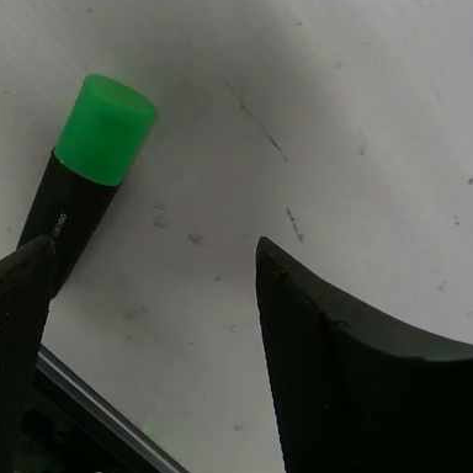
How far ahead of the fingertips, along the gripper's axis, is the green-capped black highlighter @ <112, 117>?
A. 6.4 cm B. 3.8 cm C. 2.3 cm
B

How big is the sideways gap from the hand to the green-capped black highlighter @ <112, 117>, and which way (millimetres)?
Left by 14 mm.

